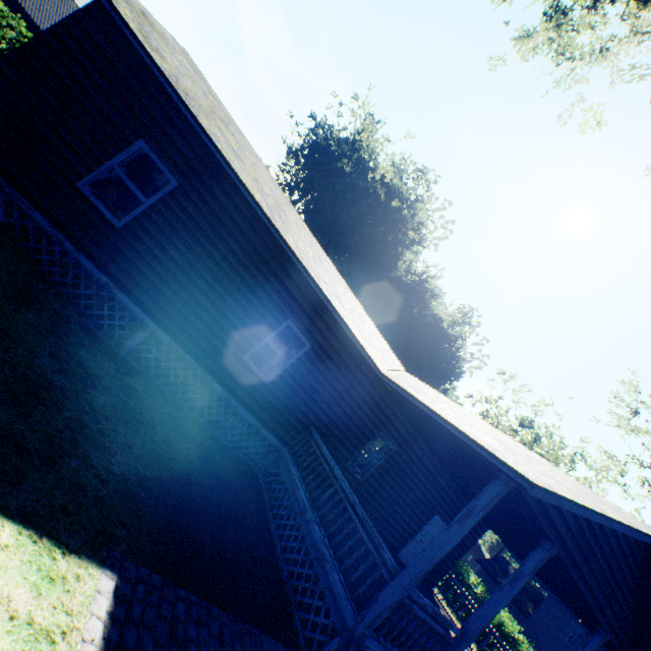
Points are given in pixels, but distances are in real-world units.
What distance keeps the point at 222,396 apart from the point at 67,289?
416 cm

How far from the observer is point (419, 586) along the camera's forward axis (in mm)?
11945

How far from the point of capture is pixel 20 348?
4.93 meters

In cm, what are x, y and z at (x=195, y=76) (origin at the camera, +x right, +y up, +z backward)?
(-360, 690, -903)

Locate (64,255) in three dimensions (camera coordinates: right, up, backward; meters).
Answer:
(-5.42, 1.45, -6.76)

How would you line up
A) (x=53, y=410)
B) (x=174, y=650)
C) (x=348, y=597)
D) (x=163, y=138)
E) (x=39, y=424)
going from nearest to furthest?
1. (x=174, y=650)
2. (x=39, y=424)
3. (x=53, y=410)
4. (x=348, y=597)
5. (x=163, y=138)

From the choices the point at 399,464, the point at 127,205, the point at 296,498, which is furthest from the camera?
the point at 127,205

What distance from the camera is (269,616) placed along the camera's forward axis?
5301 millimetres

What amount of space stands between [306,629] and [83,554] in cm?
411

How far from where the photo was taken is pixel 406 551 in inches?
493

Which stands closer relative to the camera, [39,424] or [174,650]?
[174,650]

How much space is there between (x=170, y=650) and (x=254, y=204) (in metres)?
6.68

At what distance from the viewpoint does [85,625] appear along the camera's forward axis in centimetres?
302

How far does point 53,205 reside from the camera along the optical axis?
253 inches

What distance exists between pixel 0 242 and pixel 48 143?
206cm

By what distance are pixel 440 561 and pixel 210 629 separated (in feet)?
41.4

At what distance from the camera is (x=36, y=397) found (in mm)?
4496

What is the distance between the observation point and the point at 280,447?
30.8ft

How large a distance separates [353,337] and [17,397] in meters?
6.09

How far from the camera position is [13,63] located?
5773mm

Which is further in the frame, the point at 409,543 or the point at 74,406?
the point at 409,543

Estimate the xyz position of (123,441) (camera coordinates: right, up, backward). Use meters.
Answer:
(-3.34, -1.93, -5.39)

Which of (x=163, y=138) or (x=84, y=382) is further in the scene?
(x=163, y=138)
